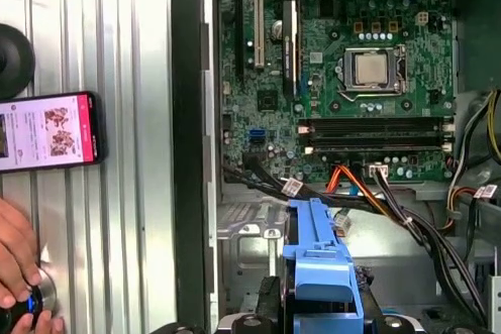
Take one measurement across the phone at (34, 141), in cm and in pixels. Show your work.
Real span ≈ 7.8 cm
Edges: (30, 98), (37, 169)
Span in pixels = √((37 − 30)² + (169 − 98)²) = 71 px
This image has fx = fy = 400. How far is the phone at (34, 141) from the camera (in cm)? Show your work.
Distance = focal length × real span ÷ span in pixels = 400 × 7.8 ÷ 71 = 43.9 cm
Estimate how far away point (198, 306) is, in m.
0.268
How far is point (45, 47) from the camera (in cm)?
44.1
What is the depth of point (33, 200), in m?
0.447
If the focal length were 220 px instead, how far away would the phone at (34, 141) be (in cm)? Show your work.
Distance = focal length × real span ÷ span in pixels = 220 × 7.8 ÷ 71 = 24.2 cm
